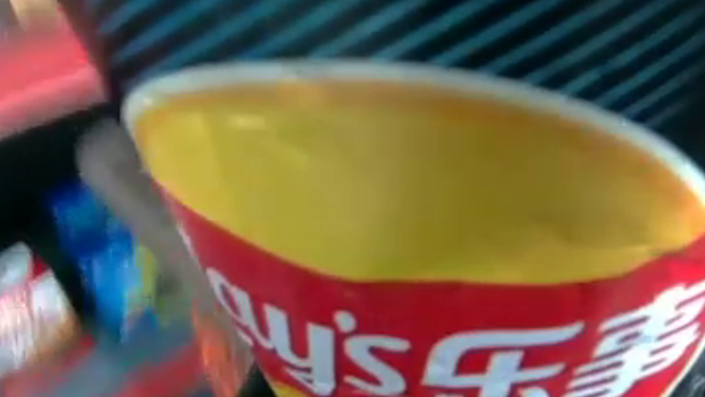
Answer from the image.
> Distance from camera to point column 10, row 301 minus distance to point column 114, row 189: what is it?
181 mm
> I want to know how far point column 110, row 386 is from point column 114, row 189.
343 mm
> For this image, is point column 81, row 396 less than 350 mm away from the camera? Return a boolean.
false
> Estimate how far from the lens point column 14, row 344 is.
614 mm
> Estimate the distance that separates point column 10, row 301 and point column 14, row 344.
43 mm
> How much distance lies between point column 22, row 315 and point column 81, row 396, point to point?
118 mm
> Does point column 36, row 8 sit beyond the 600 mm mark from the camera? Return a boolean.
false
